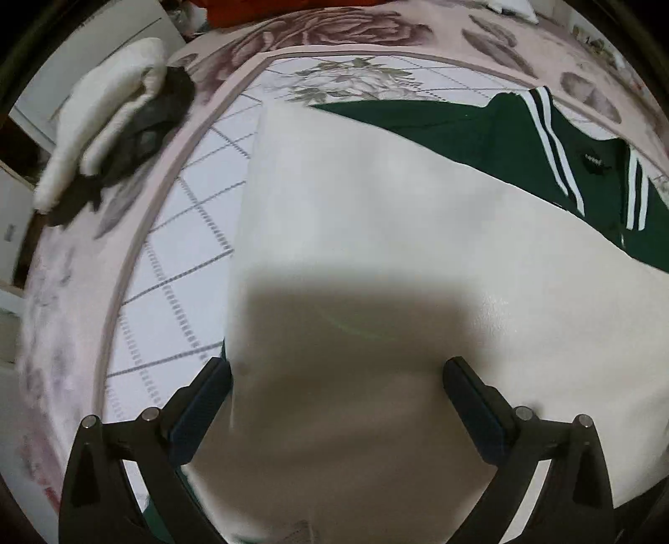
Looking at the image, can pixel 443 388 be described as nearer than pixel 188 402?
No

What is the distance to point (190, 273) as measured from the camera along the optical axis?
15.6cm

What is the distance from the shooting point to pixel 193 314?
14.7 centimetres

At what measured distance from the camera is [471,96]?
0.548 feet

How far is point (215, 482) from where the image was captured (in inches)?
3.89

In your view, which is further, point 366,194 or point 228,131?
point 228,131

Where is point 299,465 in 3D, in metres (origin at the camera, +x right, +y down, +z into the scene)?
(-0.018, 0.088, 0.100)

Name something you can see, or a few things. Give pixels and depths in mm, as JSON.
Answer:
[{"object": "jacket", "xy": [460, 132], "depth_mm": 156}, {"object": "patterned rug", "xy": [176, 234], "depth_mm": 169}]

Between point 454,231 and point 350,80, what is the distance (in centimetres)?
18.8

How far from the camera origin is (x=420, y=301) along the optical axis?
0.117 metres

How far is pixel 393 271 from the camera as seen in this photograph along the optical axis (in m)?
0.123

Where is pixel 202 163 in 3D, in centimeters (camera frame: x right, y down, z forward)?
(-11.8, -10.4, 18.7)

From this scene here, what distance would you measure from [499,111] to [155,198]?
0.324 metres

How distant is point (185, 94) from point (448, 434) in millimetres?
436

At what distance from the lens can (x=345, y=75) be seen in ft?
0.646

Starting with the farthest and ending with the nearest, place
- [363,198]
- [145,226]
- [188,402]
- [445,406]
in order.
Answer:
1. [145,226]
2. [363,198]
3. [445,406]
4. [188,402]

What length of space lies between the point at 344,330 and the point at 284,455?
69 mm

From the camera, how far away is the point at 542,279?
0.113 meters
